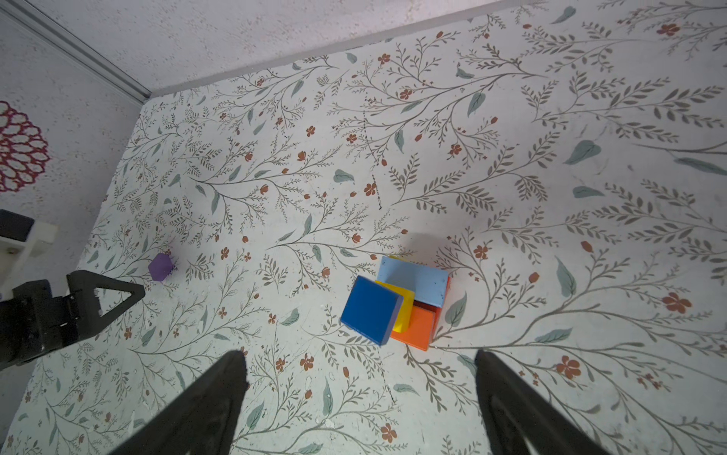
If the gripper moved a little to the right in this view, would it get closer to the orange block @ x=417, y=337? yes
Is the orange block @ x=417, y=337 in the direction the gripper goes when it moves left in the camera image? no
